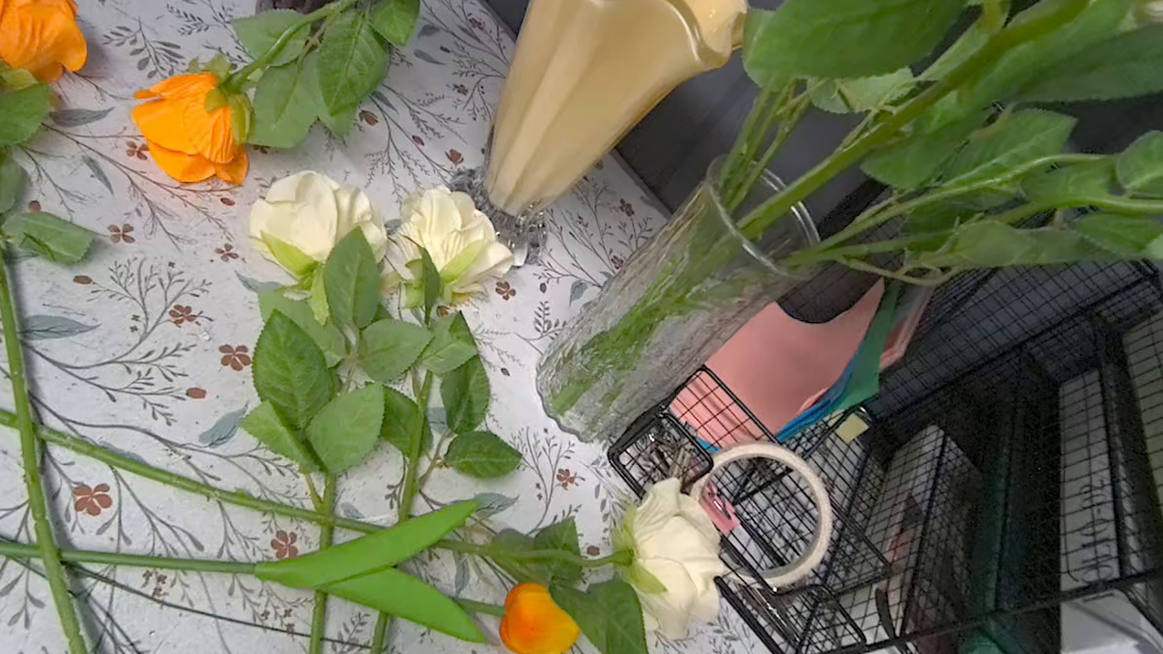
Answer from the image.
The physical width of the orange bud seen at (x=191, y=135) comes out to 56 mm.
